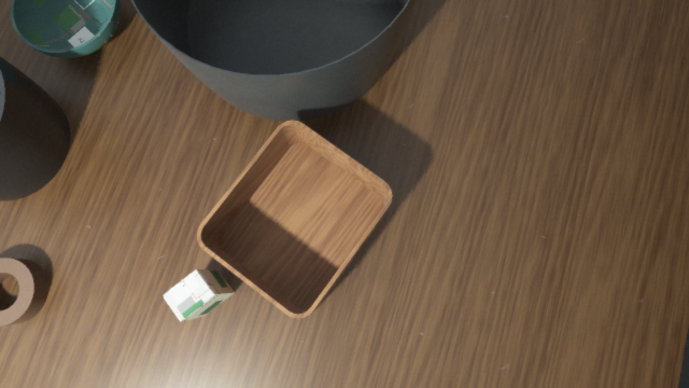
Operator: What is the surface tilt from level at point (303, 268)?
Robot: Approx. 0 deg.
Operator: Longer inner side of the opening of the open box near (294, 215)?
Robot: Approx. 12.1 centimetres.
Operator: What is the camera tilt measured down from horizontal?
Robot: Approx. 79 deg.
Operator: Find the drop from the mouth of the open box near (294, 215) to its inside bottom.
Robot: Approx. 5.2 centimetres.
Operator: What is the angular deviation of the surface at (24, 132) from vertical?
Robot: Approx. 2 deg.
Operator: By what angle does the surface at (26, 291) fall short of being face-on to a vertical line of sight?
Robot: Approx. 0 deg.
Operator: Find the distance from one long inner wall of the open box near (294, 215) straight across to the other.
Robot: Approx. 10.4 centimetres.
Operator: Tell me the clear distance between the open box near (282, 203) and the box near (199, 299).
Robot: Approx. 1.4 centimetres.
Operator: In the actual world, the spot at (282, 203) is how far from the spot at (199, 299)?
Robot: Approx. 11.2 centimetres.
